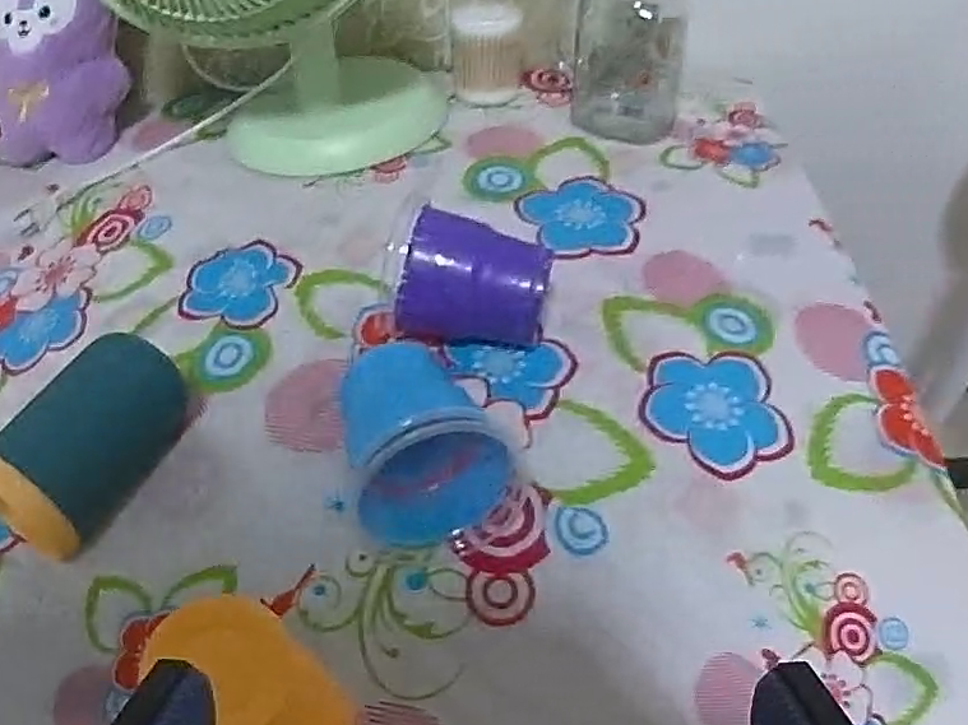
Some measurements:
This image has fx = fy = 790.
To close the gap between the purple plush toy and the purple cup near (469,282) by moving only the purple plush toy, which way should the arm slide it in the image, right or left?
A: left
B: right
B: right

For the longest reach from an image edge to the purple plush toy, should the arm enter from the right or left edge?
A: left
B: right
B: right

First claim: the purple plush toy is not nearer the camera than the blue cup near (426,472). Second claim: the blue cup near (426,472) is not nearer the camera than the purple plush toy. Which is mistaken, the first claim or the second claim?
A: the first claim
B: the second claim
B: the second claim

